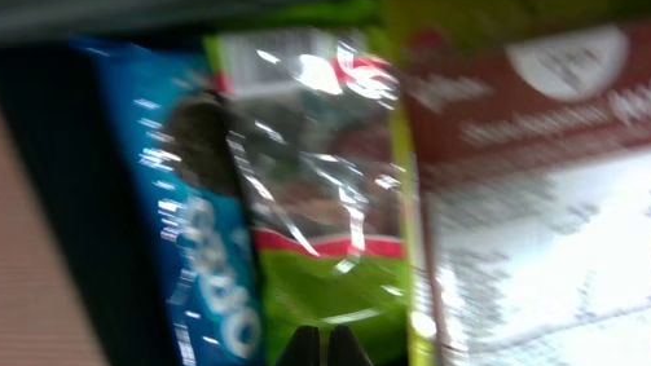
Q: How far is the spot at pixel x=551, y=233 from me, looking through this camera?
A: 10.2 cm
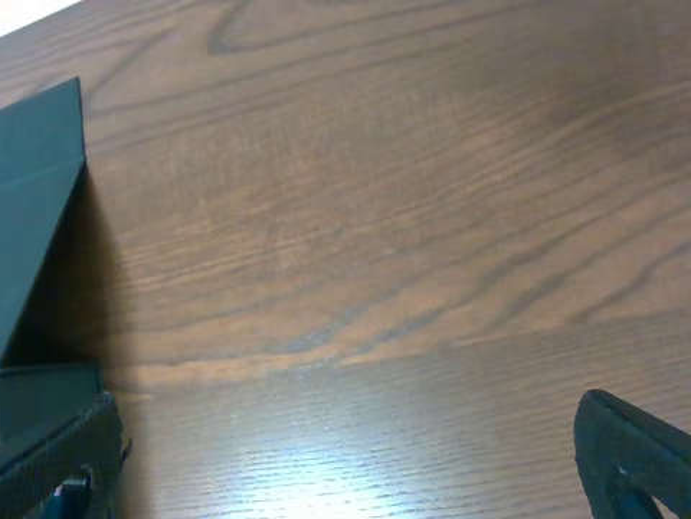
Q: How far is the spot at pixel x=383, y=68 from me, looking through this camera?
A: 31.9 cm
